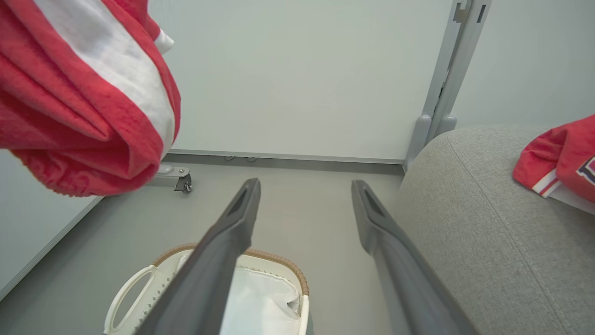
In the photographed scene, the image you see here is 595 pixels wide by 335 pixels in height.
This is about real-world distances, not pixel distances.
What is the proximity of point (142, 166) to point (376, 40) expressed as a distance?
0.572 metres

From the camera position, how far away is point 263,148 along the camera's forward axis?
0.776 meters

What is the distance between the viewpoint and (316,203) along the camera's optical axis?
0.703 metres

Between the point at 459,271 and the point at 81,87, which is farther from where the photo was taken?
the point at 459,271

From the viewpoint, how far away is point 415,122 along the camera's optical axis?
0.645m

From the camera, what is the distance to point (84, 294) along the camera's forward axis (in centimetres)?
51.6

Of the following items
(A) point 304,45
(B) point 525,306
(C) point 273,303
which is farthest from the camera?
(A) point 304,45

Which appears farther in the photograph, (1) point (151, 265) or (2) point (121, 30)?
(1) point (151, 265)

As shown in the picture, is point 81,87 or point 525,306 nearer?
point 81,87

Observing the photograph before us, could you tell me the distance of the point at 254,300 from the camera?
447mm

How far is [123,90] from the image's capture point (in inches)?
5.22

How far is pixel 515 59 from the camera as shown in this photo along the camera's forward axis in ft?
1.683

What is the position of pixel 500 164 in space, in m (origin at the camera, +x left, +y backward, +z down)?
(-0.265, -0.288, -0.002)

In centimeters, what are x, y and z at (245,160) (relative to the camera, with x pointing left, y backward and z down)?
(20.1, -89.6, -2.3)

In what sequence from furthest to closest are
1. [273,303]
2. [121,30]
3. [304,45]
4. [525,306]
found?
[304,45], [273,303], [525,306], [121,30]

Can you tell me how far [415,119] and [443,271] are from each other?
47.2 cm

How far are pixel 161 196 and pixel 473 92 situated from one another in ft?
3.194

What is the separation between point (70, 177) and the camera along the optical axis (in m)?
0.148

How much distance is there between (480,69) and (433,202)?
1.417 feet

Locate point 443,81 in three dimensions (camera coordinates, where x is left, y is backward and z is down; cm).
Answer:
(-37.5, -57.4, -21.8)

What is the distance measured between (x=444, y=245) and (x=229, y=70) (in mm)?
626

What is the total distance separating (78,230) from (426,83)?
1.081 metres

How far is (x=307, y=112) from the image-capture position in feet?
2.211
